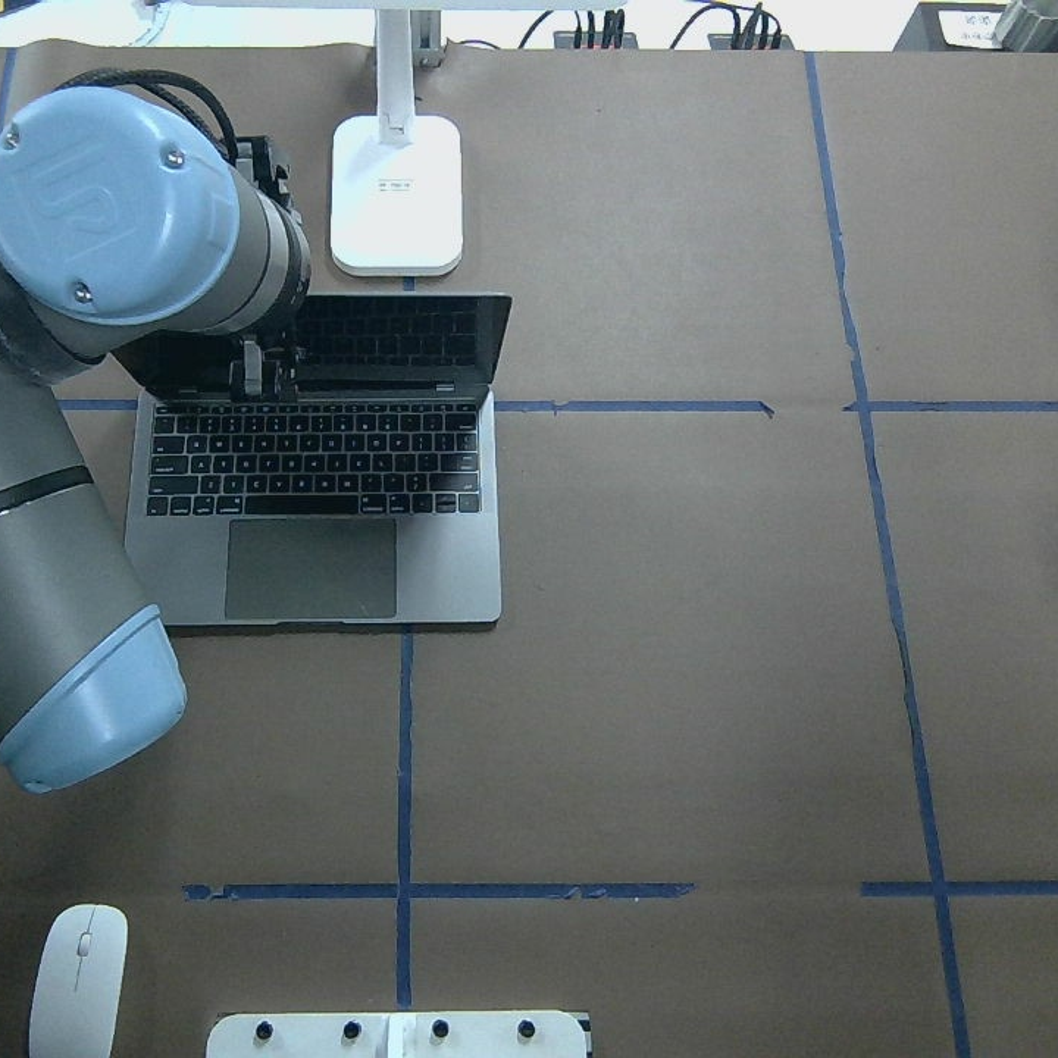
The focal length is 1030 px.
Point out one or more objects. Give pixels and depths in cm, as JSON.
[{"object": "silver metal cylinder", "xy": [1024, 25], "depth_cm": 107.6}]
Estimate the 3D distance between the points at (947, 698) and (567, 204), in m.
0.548
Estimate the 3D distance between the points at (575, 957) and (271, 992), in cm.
21.9
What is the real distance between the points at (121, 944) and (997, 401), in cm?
84.0
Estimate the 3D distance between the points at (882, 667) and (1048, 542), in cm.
18.9
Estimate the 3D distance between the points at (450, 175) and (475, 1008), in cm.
71.1
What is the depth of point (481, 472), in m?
0.865
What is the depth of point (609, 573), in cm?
84.3
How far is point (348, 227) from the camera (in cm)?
93.6
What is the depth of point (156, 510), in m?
0.854
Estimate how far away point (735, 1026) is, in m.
0.729
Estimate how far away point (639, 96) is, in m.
1.021
